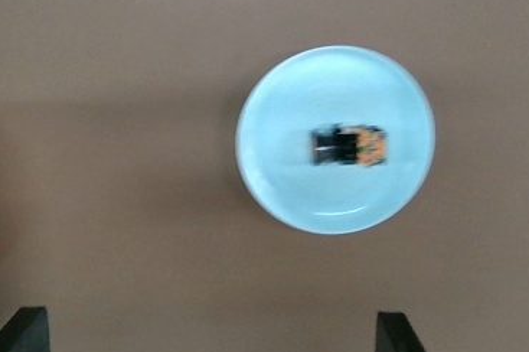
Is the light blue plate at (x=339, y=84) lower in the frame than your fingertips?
No.
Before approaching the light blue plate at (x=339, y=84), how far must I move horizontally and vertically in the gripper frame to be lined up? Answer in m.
The sideways and vertical offset from the gripper's axis to the light blue plate at (x=339, y=84) is 0.095 m to the right and 0.052 m up.
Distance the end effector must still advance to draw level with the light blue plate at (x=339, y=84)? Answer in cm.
About 37.7 cm along the axis.
